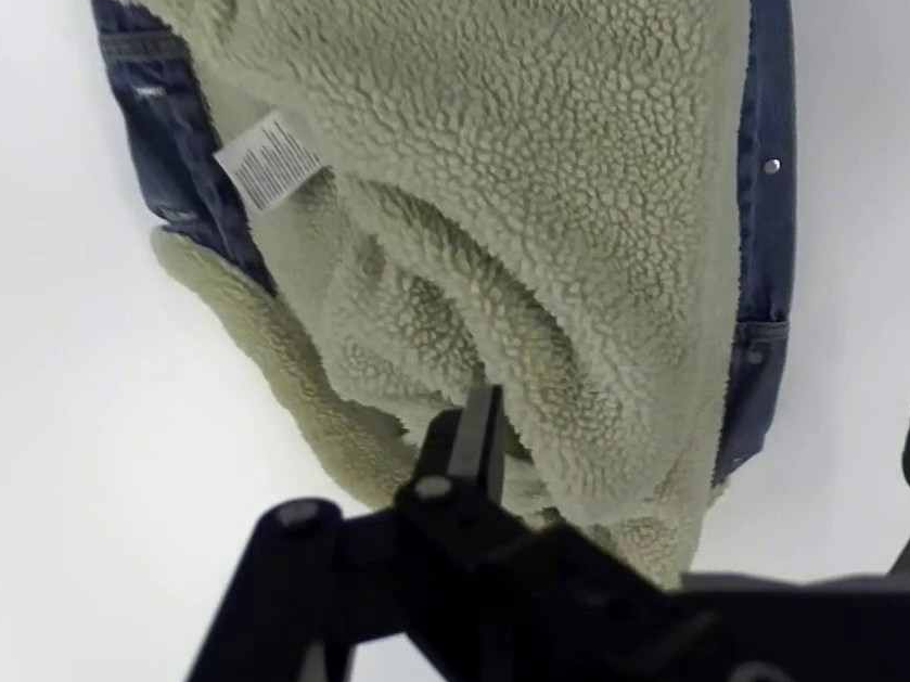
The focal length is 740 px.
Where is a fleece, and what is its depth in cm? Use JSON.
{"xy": [501, 69], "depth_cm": 27.7}
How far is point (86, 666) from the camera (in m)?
0.695
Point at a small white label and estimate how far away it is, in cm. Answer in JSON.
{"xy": [269, 165], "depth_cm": 40.1}
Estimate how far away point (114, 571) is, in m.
0.632
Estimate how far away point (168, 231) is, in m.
0.460
